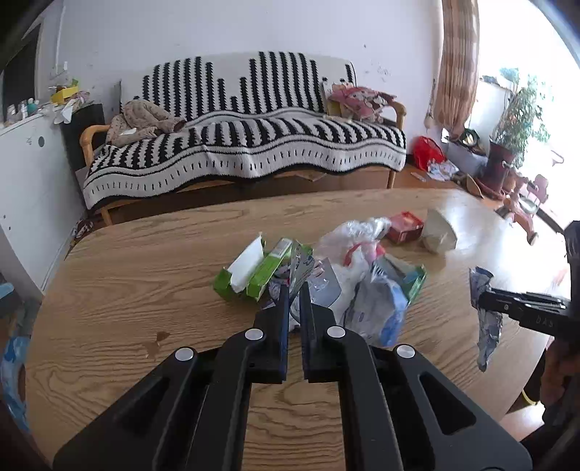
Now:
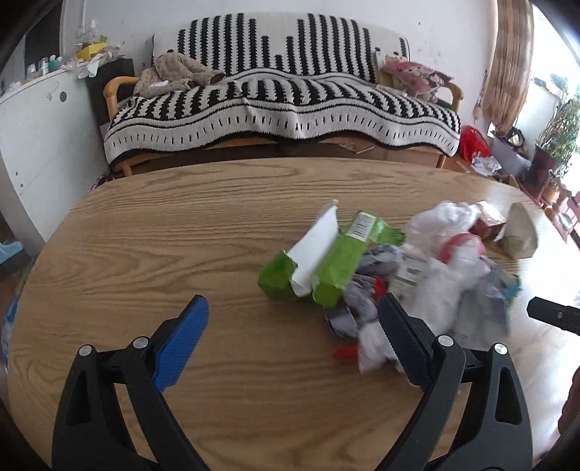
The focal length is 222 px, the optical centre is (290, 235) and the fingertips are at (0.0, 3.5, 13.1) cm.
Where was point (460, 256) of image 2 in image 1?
[351, 258]
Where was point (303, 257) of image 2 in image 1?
[238, 270]
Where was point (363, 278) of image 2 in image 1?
[280, 281]
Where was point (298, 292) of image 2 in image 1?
[236, 291]
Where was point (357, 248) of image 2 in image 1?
[275, 262]
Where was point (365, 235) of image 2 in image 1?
[282, 254]
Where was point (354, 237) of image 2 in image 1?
[274, 255]
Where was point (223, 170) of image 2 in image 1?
[190, 216]
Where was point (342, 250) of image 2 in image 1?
[264, 264]
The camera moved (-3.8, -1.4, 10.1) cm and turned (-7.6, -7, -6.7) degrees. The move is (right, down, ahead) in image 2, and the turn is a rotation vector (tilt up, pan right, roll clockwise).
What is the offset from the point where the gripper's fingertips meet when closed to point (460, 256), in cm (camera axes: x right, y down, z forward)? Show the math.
Same point in image 1: (351, 258)
Lens distortion: too large to triangulate
Depth ≈ 13.6 cm
Right of the camera ≈ 13.3 cm
Down from the camera ≈ 1.6 cm
Offset = (right, down, depth) − fingertips = (13.3, 1.6, 13.6) − (0.0, 3.5, 13.1) = (13.3, -1.9, 0.5) cm
Would the fingertips close on that exact spot? no
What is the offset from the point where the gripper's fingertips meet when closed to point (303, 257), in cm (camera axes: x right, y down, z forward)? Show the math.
Same point in image 1: (238, 270)
Lens distortion: small
Without the rotation = (238, 270) rotated by (7.6, 7, 6.7) degrees = (264, 235)
Disparity in x = 264 − 303 = -39 px
Pixels from centre = 264 − 290 = -26 px
Depth = (focal length × move right − pixels from centre × move ahead) / disparity = (222 × (-3.8) − (-26) × 10.1) / (-39) = (-843.6 − (-262.6)) / (-39) = -581 / (-39) = 14.9 cm
Right of the camera = (x − centre x) × depth / focal length = (303 − 290) × 14.9 / 222 = 0.9 cm
Down from the camera = (y − centre y) × depth / focal length = (257 − 235) × 14.9 / 222 = 1.5 cm
Offset = (right, down, depth) − fingertips = (0.9, 1.5, 14.9) − (0.0, 3.5, 13.1) = (0.9, -2.0, 1.8) cm
Would the fingertips close on that exact spot? no
